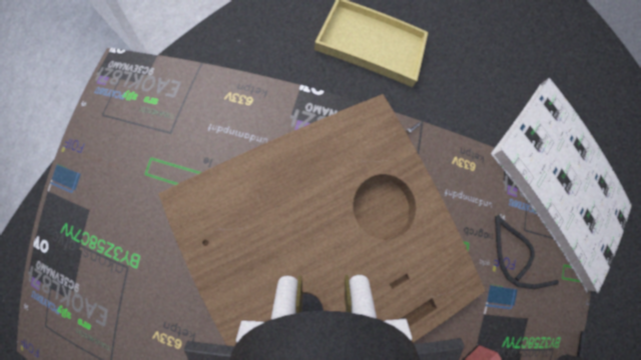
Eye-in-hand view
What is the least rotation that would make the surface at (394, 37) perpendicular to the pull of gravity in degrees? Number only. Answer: 0
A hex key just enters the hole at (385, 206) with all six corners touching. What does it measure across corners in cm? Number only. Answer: 5.0
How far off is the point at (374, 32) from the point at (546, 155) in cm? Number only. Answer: 22.1
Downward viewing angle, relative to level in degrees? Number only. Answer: 75
